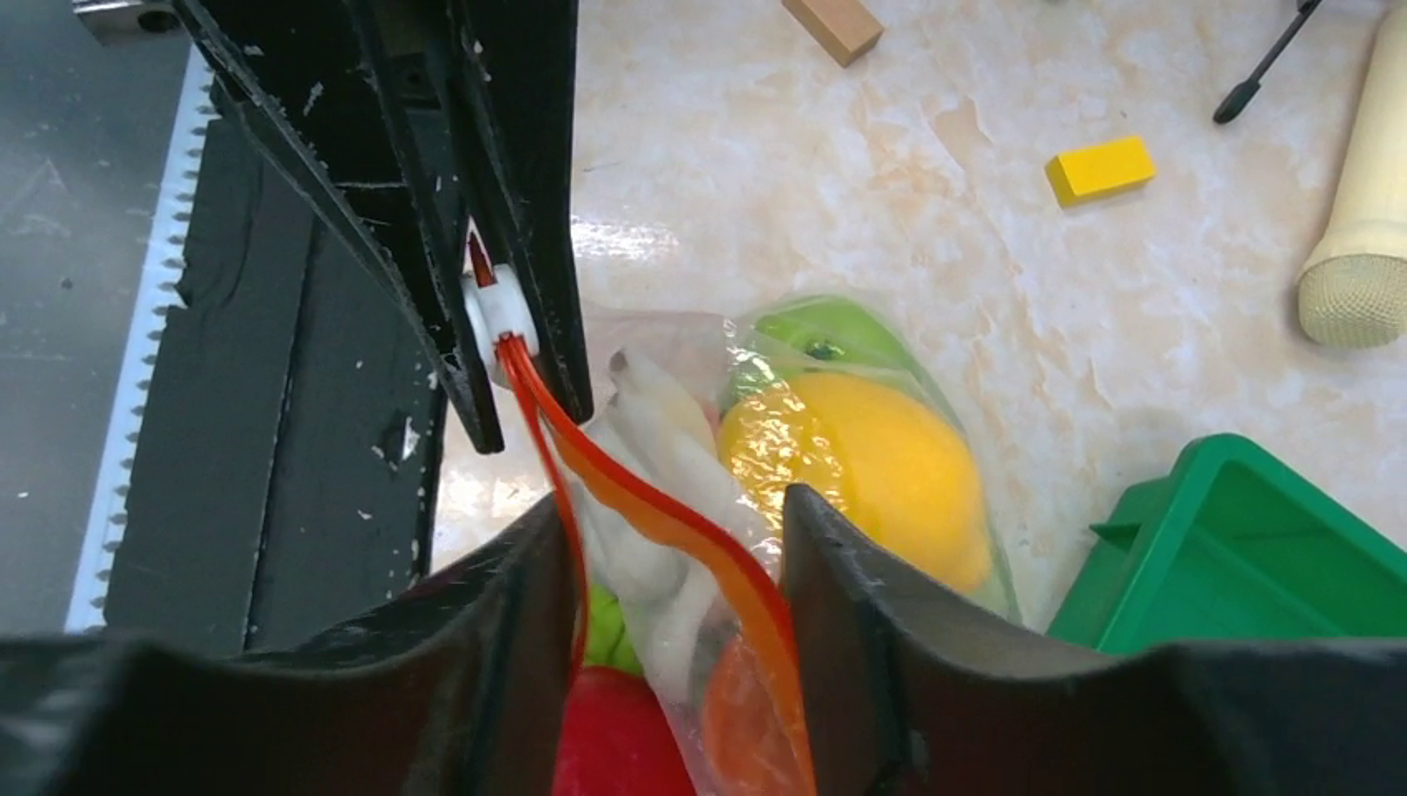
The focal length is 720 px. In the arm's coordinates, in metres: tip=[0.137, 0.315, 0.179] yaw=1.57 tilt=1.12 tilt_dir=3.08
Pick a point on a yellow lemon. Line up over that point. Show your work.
Yellow lemon: at (833, 431)
Going straight down, the gripper lands at: (635, 542)
Gap right in the image ≈ 0.044 m
Gap up in the image ≈ 0.023 m
Image right, in the arm's axes = (cos(yaw), sin(yaw)) = (cos(1.57), sin(1.57)) = (0.001, 1.000)
Image up, in the arm's axes = (-sin(yaw), cos(yaw)) = (-1.000, 0.001)
Move = gap right × image right + gap up × image up = 0.044 × (0.001, 1.000) + 0.023 × (-1.000, 0.001) = (-0.023, 0.044) m
Goal = tip + move = (0.137, 0.315) + (-0.023, 0.044) = (0.114, 0.359) m
Distance to move = √((-0.023)² + 0.044²) = 0.050 m
Lined up already (within 0.02 m)? 0.050 ≥ 0.02, so no
